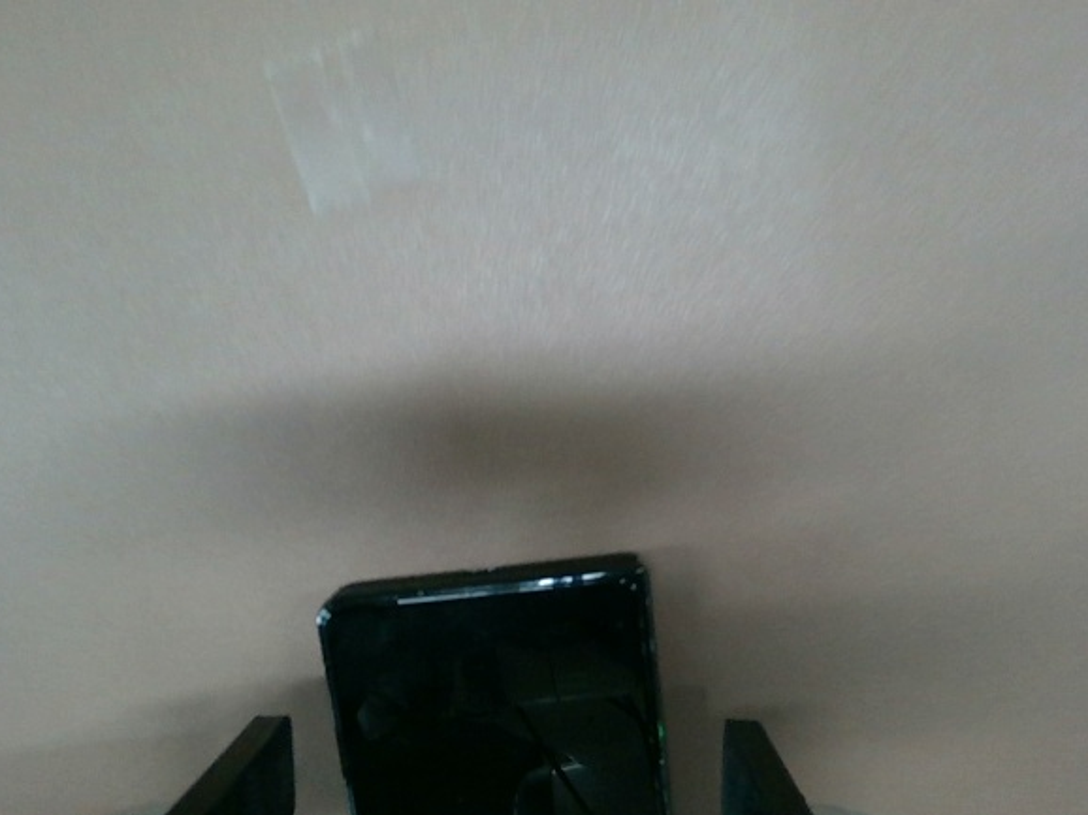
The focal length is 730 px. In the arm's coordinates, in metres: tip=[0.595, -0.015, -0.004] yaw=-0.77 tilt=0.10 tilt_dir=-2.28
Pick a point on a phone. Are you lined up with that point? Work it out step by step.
Phone: at (497, 706)
Where the gripper would land: (509, 735)
Error right in the picture ≈ -0.002 m
Error up in the picture ≈ 0.013 m
Picture right, in the arm's axes = (cos(yaw), sin(yaw)) = (cos(-0.77), sin(-0.77)) = (0.718, -0.696)
Picture up, in the arm's axes = (-sin(yaw), cos(yaw)) = (0.696, 0.718)
Move = error right × picture right + error up × picture up = -0.002 × (0.718, -0.696) + 0.013 × (0.696, 0.718) = (0.008, 0.011) m
Goal = tip + move = (0.595, -0.015) + (0.008, 0.011) = (0.603, -0.004) m
Length of the move = √(0.008² + 0.011²) = 0.014 m
Lined up (within 0.02 m)? 0.014 < 0.02, so yes
